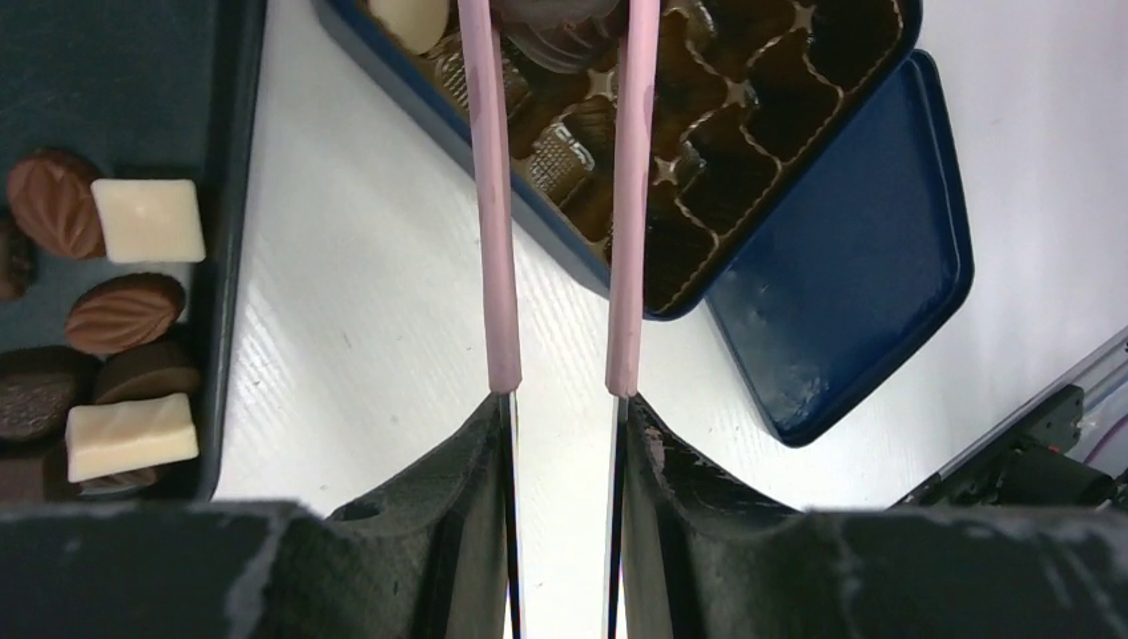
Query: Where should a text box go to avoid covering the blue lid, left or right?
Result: Left.
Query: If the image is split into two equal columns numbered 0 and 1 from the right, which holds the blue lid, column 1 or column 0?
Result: Column 0.
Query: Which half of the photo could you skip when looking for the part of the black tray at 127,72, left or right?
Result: Right.
